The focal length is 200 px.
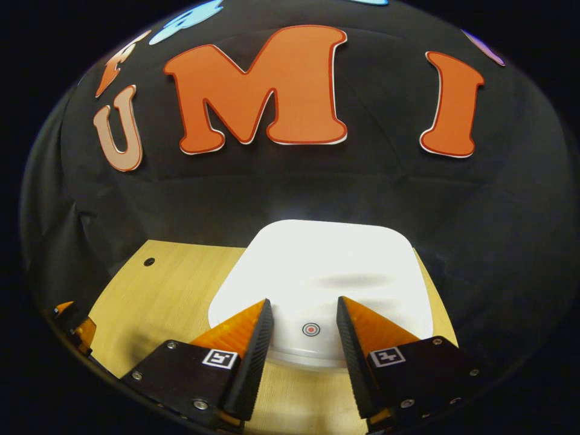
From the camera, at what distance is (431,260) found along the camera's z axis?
538 mm

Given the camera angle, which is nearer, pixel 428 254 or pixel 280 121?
pixel 280 121

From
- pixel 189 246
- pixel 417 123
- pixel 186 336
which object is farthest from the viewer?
pixel 189 246

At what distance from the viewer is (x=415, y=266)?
17.5 cm

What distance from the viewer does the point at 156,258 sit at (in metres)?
0.59

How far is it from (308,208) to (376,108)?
0.948 ft

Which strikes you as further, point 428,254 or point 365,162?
point 428,254

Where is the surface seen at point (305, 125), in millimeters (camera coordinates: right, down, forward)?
(24, -180, 300)

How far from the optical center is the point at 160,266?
21.71 inches

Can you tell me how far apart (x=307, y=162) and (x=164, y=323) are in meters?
0.56

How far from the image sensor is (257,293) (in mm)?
172

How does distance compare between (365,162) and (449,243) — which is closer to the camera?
(365,162)

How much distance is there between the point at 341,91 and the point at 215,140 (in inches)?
10.07

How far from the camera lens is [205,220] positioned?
0.54 meters

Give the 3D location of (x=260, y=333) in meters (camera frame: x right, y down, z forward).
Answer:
(-0.019, 0.078, 0.094)

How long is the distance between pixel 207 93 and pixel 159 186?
13.14 inches

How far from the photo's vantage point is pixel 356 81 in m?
0.23

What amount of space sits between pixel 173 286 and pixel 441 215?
0.80 metres

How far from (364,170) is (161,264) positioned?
708mm

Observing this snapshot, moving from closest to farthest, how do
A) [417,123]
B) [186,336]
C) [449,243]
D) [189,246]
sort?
[417,123]
[186,336]
[449,243]
[189,246]

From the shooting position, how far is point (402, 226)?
458 mm

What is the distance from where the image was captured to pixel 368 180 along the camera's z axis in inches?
14.67

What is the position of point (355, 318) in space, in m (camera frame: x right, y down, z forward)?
(0.041, 0.072, 0.102)
